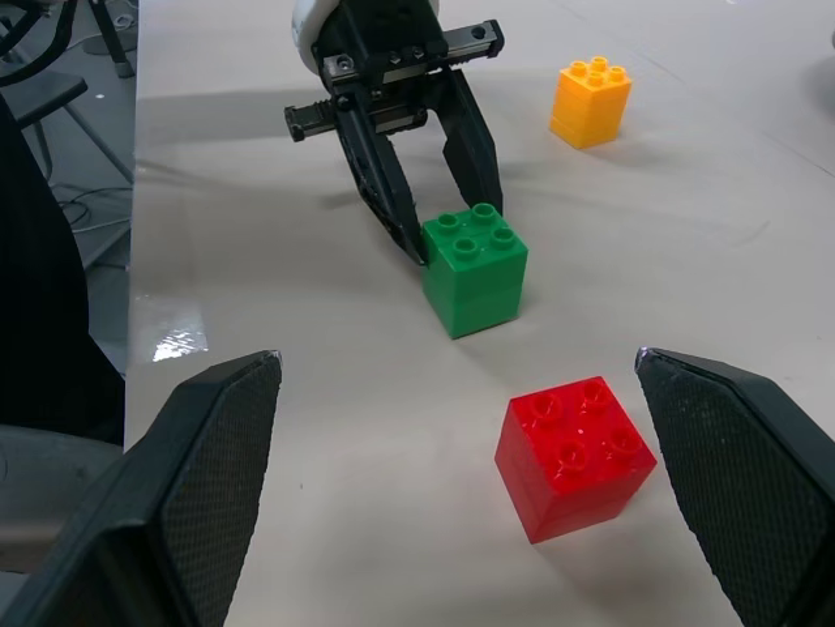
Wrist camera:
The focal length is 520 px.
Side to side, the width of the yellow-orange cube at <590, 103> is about 1.6 in.
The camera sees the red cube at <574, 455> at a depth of 5.3 in.
